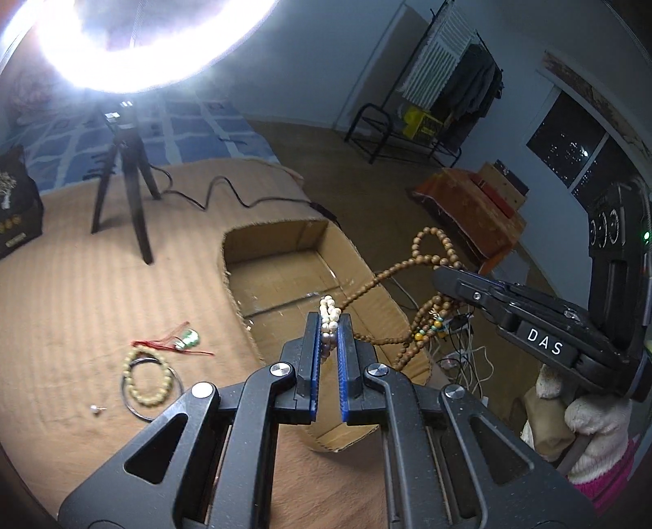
[request] Camera distance of the point at (508, 93) in feet? Round it. Spell it out.
[reply] six feet
[request] Nearer to camera: the point at (427, 81), or the point at (397, 325)?
[reply] the point at (397, 325)
[request] Distance of the point at (378, 66) from the lens in feet? Round it. Spell it out.
[reply] five feet
[request] Now find how far the point at (313, 53) is from the point at (276, 180). Give it in feet. Round it. Spell it out.
[reply] five feet
[request] Distance of the point at (355, 422) from camera < 0.55 feet?
[reply] yes
[request] What distance is there between the point at (508, 93) and the point at (427, 81) in feet? Round it. Spell it out.
[reply] five feet
